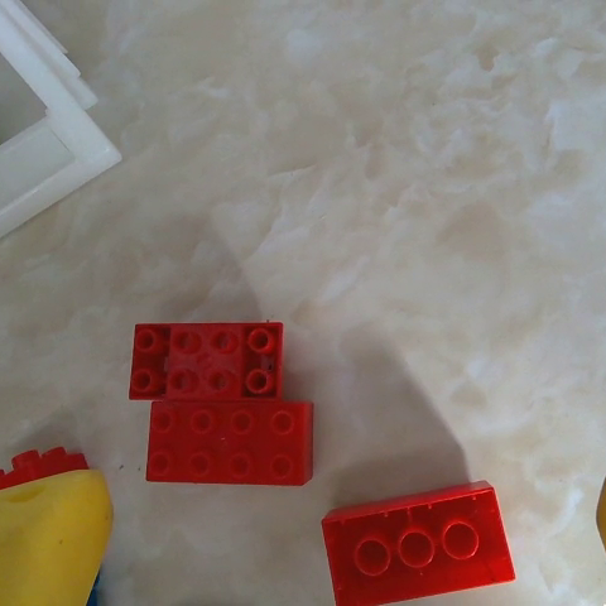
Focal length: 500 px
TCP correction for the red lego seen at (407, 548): right: 1.9 cm, down: 8.4 cm
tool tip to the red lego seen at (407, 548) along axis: 5.5 cm
